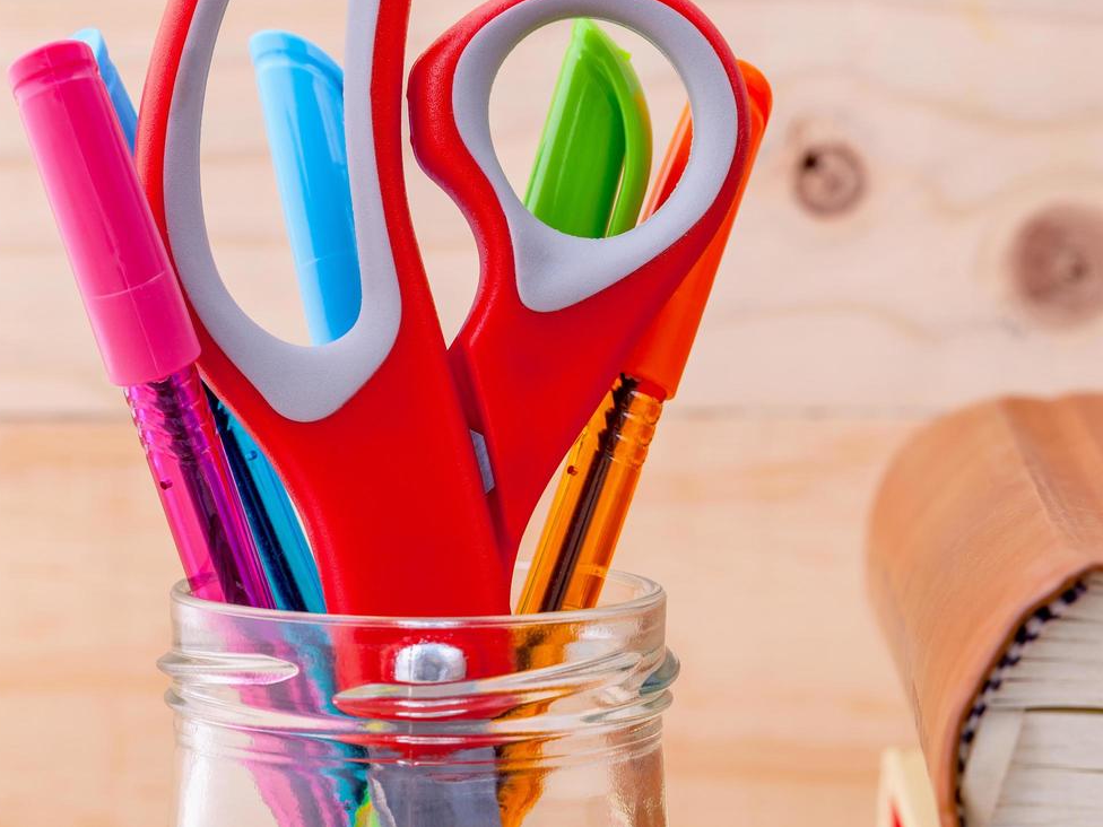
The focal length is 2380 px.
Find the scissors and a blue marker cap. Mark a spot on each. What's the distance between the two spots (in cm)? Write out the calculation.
Scissors: at (539, 305), depth ≈ 33.8 cm
Blue marker cap: at (310, 174), depth ≈ 34.5 cm
Gap in the image plane ≈ 3.8 cm
Depth gap = 34.5 - 33.8 = 0.7 cm
Distance = √(gap in the image plane² + depth gap²) = √(3.8² + 0.7²) = 3.9 cm
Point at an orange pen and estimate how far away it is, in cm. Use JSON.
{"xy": [630, 406], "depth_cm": 35.3}
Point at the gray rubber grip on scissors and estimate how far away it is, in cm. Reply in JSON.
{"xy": [182, 177], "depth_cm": 32.9}
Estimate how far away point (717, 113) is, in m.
0.34
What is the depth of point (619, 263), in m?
0.34
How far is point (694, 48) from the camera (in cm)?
33.3
